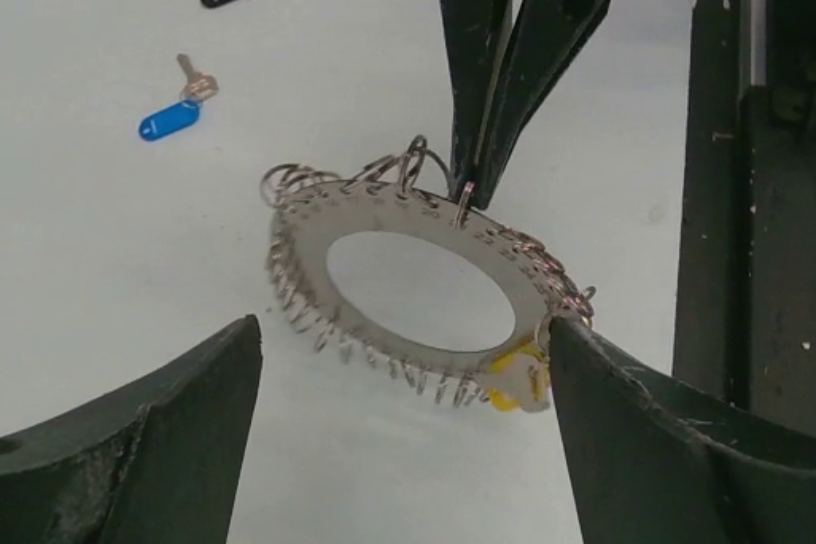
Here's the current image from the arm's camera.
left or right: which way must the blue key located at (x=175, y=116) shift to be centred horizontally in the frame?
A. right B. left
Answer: A
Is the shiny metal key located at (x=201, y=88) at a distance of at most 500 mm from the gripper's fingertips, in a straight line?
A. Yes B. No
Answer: A
